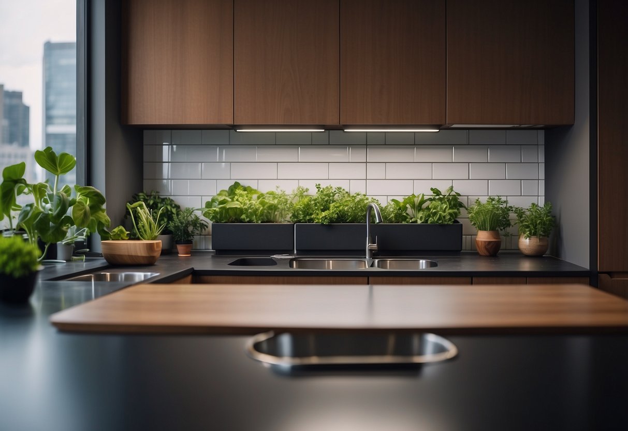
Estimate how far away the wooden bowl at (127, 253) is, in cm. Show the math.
Edges: (101, 251), (161, 251)
Real span ≈ 27.9 cm
Span in the image = 161 - 101 = 60 px
Focal length ≈ 540 px
Distance = focal length × real span / span in the image = 540 × 27.9 / 60 = 251.1 cm
